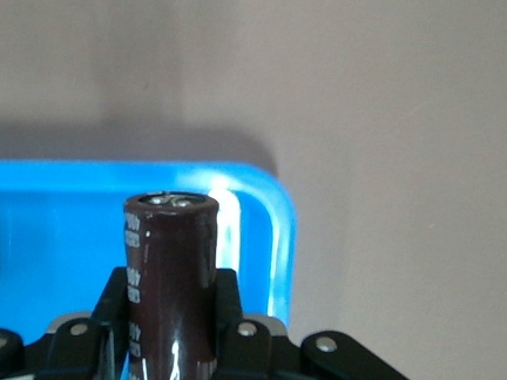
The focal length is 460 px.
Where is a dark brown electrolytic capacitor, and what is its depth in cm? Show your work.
Position in the image: (169, 298)
Endpoints: (128, 303), (215, 303)
Size in pixels = 215 - 128 = 87 px
Actual size ≈ 2.6 cm
Distance from the camera = focal length * actual size / size in pixels = 460 * 2.6 / 87 = 13.7 cm
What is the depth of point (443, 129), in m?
0.27
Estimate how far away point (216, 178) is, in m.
0.23
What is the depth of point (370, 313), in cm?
29.5
